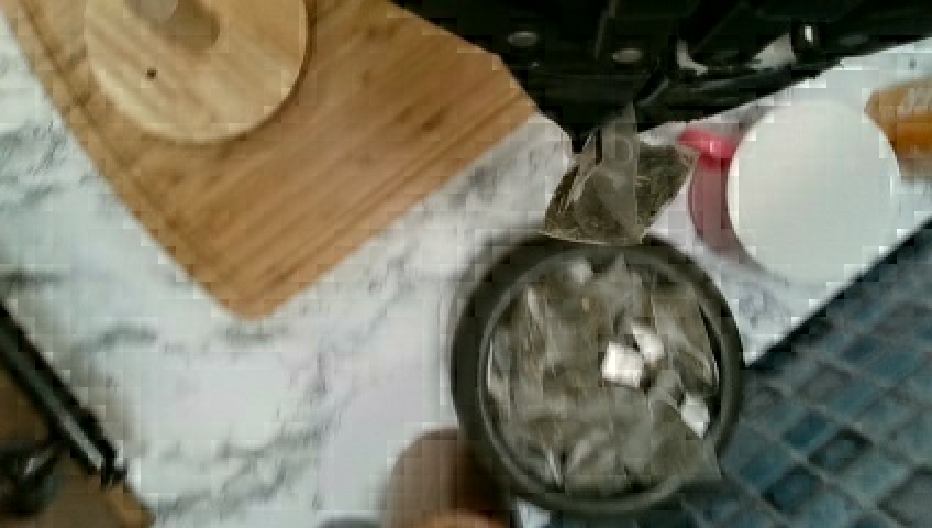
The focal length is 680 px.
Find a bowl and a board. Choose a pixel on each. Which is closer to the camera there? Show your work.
Bowl: at (475, 364), depth ~ 35.5 cm
Board: at (330, 166), depth ~ 47.2 cm
Comparison: 35.5 < 47.2
Closer: bowl
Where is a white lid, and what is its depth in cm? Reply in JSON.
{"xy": [814, 188], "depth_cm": 41.8}
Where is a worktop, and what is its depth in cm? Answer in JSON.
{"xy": [319, 364], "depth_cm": 49.5}
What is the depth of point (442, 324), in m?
0.499
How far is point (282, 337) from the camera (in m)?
0.493
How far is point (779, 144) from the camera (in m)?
0.415
